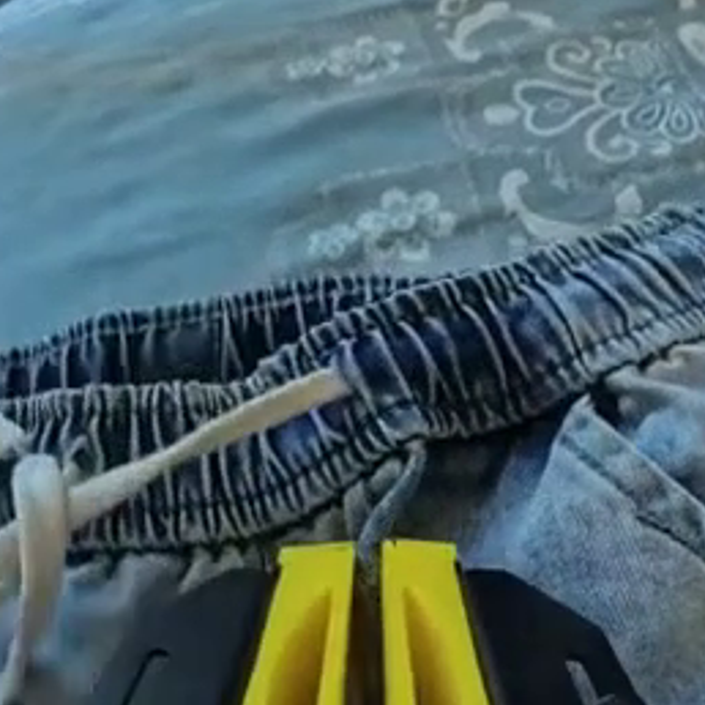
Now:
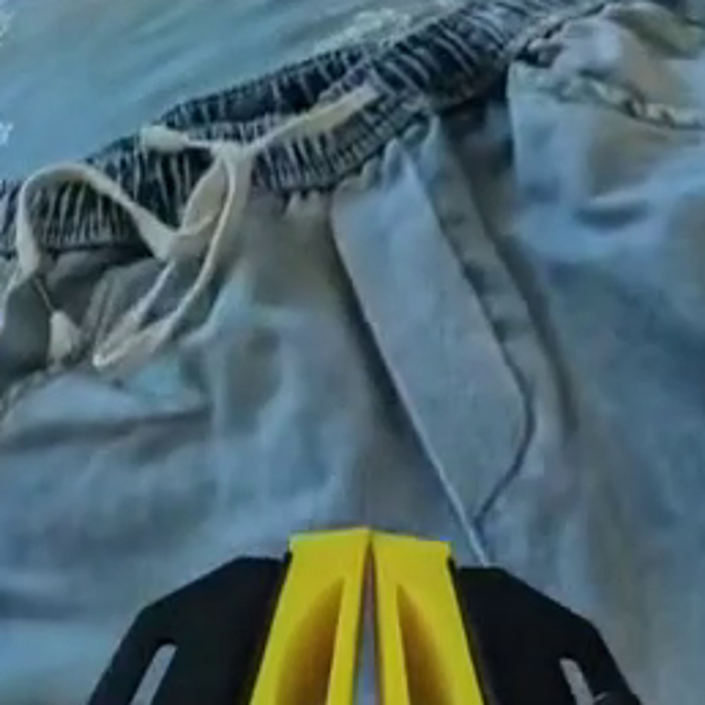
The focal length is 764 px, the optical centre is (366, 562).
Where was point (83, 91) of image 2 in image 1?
[10, 221]
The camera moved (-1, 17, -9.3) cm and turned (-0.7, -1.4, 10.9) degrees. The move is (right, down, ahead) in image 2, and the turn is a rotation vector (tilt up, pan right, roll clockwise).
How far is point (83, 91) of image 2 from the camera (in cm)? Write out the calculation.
In image 1: (10, 221)
Lens distortion: too large to triangulate
Depth ≈ 41.9 cm
